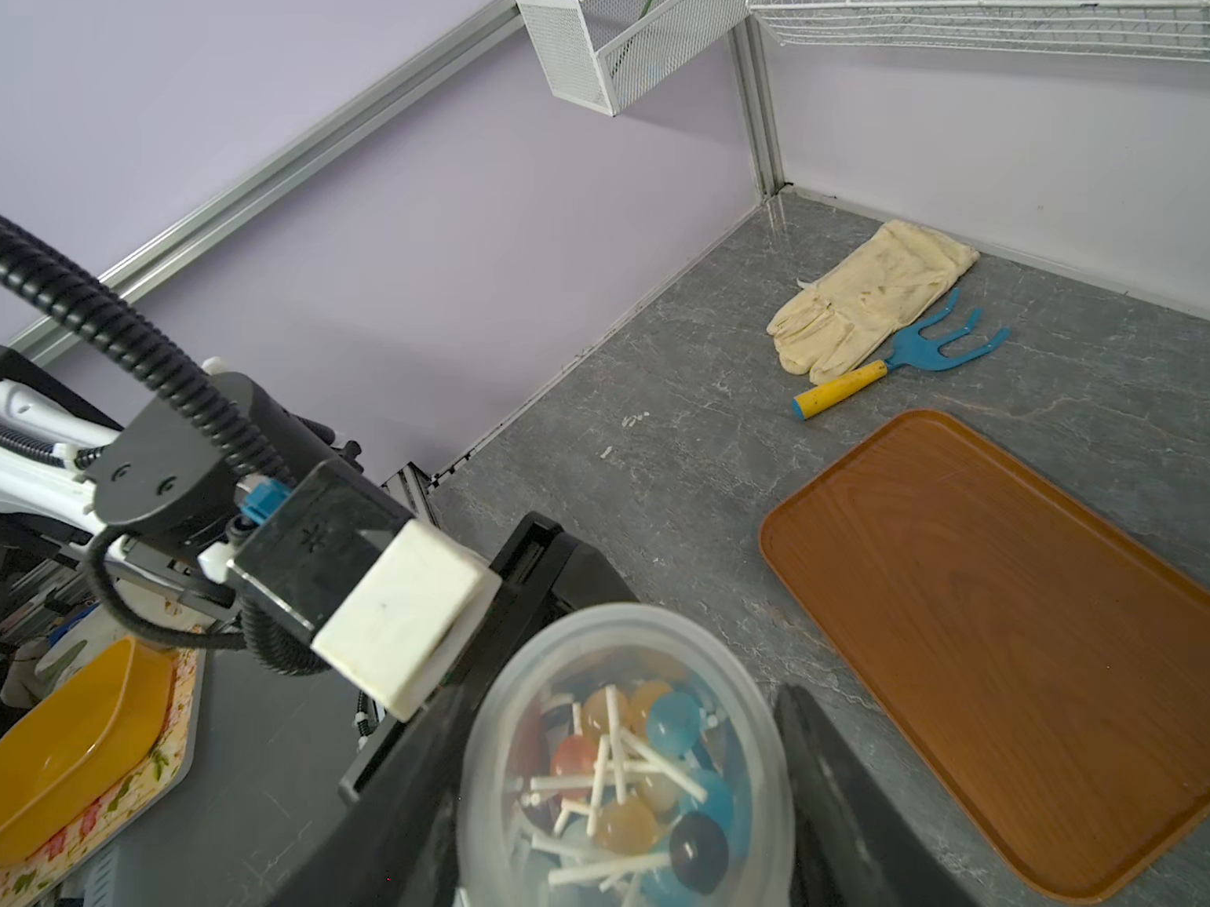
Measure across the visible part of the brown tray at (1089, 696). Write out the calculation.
Actual size ≈ 22.1 cm
Opposite edges: (905, 734), (1136, 541)
Size in the image = √((1136 - 905)² + (734 - 541)²) = 301 px
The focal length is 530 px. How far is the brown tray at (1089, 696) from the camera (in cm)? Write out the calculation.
Distance from the camera = focal length · actual size / size in the image = 530 · 22.1 / 301 = 38.9 cm
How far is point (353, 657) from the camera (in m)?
0.108
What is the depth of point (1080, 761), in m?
0.344
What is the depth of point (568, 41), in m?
0.534
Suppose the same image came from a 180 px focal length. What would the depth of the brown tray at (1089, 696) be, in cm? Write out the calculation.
Distance from the camera = focal length · actual size / size in the image = 180 · 22.1 / 301 = 13.2 cm
